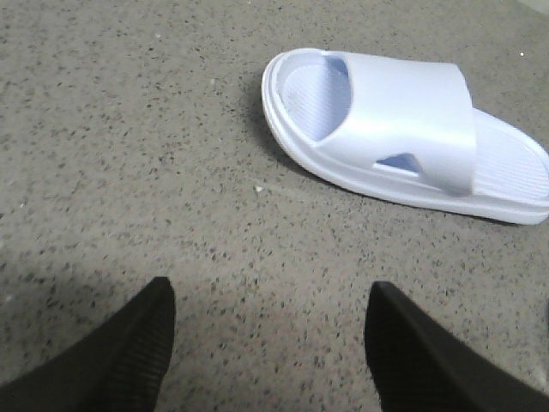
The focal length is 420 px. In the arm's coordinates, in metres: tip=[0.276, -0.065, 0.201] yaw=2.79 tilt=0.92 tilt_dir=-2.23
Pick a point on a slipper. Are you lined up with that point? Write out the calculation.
Slipper: at (389, 129)
Where the gripper would land if it went straight down: (192, 352)
Offset right in the picture ≈ 0.089 m
Offset up in the picture ≈ 0.120 m
Picture right, in the arm's axes = (cos(yaw), sin(yaw)) = (cos(2.79), sin(2.79)) = (-0.939, 0.344)
Picture up, in the arm's axes = (-sin(yaw), cos(yaw)) = (-0.344, -0.939)
Move = offset right × picture right + offset up × picture up = 0.089 × (-0.939, 0.344) + 0.120 × (-0.344, -0.939) = (-0.125, -0.082) m
Goal = tip + move = (0.276, -0.065) + (-0.125, -0.082) = (0.151, -0.147) m
Length of the move = √((-0.125)² + (-0.082)²) = 0.149 m
Lined up (within 0.02 m)? 0.149 ≥ 0.02, so no
